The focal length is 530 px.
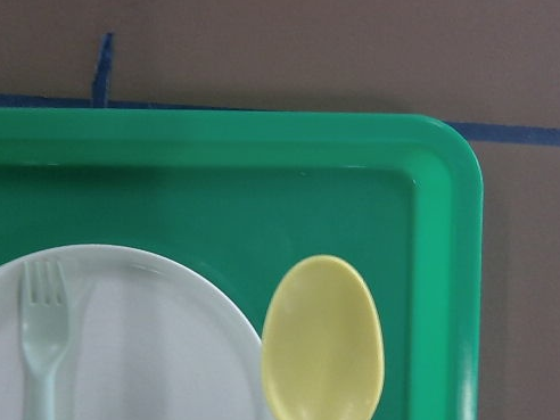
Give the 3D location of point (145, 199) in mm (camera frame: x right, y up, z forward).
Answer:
(-70, 5, 278)

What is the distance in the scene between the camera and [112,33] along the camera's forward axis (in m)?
0.28

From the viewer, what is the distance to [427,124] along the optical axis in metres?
0.25

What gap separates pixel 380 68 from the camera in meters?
0.29

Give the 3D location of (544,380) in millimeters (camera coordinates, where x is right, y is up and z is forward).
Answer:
(148, -96, 293)

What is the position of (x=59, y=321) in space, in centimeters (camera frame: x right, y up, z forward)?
(-11.0, -5.6, 26.5)

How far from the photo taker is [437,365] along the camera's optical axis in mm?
269

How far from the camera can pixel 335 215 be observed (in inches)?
11.17

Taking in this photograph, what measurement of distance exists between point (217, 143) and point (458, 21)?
149 mm

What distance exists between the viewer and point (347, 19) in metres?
0.28

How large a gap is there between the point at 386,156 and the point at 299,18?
87 mm

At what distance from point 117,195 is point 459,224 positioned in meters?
0.17

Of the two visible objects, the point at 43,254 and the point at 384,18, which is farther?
the point at 384,18

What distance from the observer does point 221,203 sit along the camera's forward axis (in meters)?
0.28

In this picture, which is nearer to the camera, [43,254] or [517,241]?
[43,254]

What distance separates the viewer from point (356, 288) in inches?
6.14

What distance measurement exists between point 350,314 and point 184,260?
0.475 feet

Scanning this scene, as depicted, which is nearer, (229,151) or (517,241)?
(229,151)

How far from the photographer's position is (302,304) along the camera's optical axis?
0.508 feet

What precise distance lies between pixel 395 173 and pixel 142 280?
0.14 metres

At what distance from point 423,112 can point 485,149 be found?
4.0 centimetres
